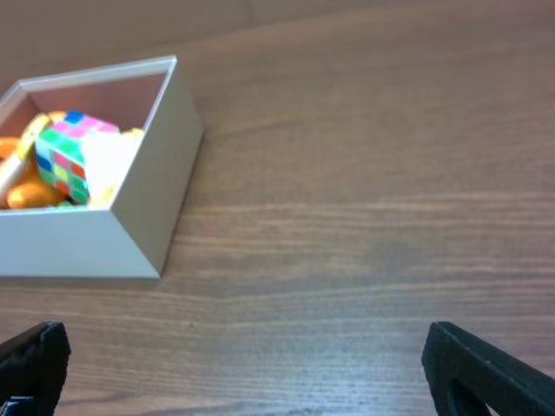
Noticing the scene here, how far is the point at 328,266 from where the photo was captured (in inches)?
11.32

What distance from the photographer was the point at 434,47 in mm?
458

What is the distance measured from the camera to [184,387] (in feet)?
0.796

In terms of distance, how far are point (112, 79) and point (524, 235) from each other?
390 mm

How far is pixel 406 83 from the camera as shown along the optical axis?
42.1 cm

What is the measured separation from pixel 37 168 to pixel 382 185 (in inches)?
12.25

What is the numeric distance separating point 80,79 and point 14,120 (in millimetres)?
81

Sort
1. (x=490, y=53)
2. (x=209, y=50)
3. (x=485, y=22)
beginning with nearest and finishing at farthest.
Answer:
(x=490, y=53)
(x=485, y=22)
(x=209, y=50)

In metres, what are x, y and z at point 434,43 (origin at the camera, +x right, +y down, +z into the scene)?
(0.185, -0.197, 0.464)

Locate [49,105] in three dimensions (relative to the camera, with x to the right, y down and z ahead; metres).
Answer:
(-0.258, -0.116, 0.398)

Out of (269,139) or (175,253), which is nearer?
(175,253)

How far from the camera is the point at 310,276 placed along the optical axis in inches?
11.17

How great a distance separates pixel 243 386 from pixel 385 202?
181 millimetres

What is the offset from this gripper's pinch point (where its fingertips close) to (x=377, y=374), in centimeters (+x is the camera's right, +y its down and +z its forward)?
(7.0, 6.7, 14.0)

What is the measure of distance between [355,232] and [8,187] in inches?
11.81

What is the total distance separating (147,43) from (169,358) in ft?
1.755

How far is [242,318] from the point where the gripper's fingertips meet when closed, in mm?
181

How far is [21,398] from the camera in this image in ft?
0.250

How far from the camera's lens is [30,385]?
0.076 metres

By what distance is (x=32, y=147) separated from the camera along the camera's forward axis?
31.1cm

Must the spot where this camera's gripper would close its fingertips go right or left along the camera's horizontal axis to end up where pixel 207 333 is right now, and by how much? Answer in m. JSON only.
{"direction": "left", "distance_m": 0.041}

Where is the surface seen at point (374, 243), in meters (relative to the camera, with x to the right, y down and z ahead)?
(0.073, 0.027, 0.295)

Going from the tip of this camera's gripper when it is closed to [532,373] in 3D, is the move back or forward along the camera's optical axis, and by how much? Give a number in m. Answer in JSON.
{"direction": "back", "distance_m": 0.024}

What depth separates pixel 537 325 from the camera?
0.793 feet

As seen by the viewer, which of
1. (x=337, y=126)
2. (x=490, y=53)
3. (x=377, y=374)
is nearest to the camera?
(x=377, y=374)

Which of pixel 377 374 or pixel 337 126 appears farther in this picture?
pixel 337 126
